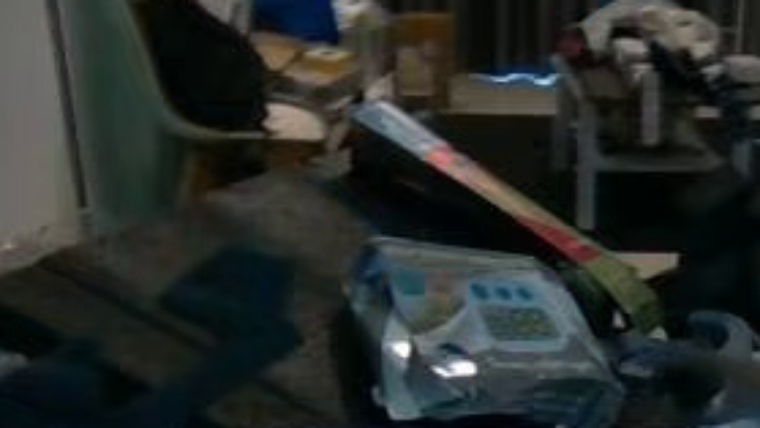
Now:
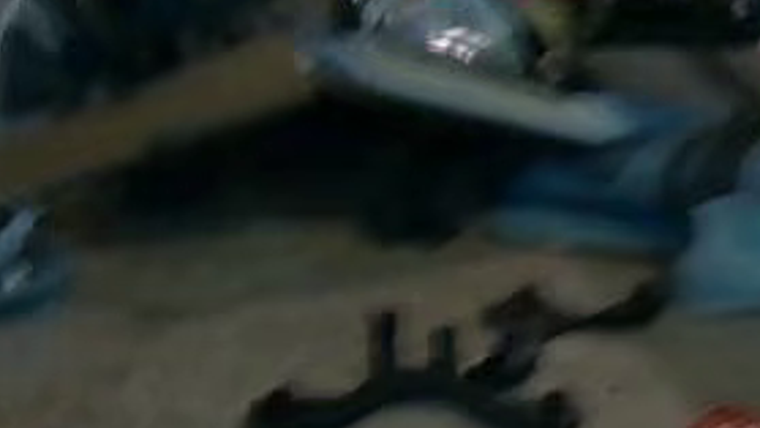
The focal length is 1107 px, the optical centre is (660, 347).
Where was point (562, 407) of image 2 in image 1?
out of view
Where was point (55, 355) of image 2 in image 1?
out of view
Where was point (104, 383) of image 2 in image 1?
out of view
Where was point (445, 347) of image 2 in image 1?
out of view
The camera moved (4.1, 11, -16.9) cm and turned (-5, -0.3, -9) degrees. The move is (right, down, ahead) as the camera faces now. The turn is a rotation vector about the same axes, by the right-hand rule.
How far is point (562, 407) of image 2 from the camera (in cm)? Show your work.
In image 1: out of view, so can't triangulate
Depth ≈ 36.7 cm
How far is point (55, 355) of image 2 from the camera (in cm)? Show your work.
In image 1: out of view, so can't triangulate
Depth ≈ 34.5 cm
